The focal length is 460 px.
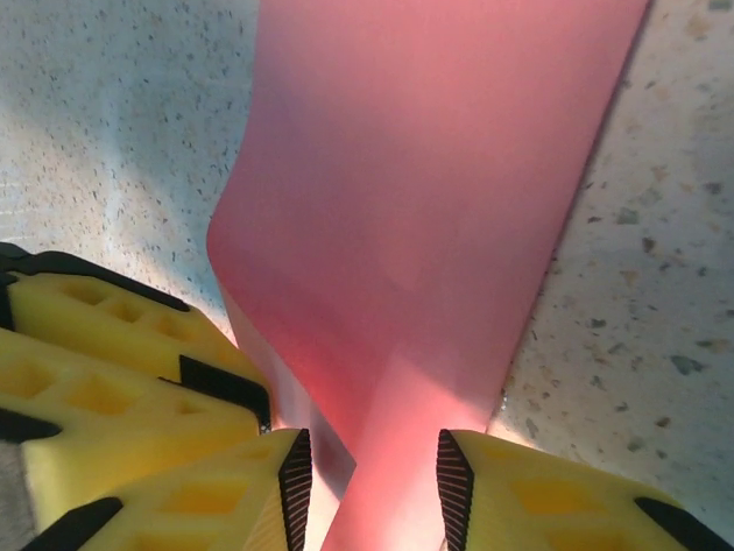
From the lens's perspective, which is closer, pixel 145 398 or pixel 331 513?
pixel 145 398

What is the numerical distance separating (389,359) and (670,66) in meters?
0.083

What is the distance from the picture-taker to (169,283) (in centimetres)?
18.8

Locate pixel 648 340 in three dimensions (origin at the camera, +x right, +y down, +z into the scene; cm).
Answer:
(4.9, 1.1, 7.9)

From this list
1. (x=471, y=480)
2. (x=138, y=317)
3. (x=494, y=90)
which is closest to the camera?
(x=471, y=480)

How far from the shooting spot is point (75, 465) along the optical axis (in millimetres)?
66

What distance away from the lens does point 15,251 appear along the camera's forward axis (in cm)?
11.4

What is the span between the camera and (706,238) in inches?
2.78

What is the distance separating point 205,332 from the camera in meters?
0.116

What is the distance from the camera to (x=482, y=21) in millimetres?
86

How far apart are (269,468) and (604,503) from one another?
0.159ft

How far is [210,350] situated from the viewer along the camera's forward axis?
10.9 cm

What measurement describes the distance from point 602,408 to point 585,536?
35 millimetres

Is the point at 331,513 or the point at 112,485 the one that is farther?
the point at 331,513

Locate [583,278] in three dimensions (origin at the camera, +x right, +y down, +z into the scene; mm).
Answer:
(40, 1, 84)

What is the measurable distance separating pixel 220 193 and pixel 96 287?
0.052m

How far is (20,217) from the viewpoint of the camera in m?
0.306

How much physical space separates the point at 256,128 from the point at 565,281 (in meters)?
0.095

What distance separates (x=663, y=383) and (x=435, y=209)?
5.4 centimetres

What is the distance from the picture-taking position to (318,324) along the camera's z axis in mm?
133

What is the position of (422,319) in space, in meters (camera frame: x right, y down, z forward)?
(0.013, 0.011, 0.109)

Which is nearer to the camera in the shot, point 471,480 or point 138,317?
point 471,480

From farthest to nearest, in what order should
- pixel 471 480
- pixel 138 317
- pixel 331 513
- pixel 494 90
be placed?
pixel 331 513
pixel 138 317
pixel 494 90
pixel 471 480
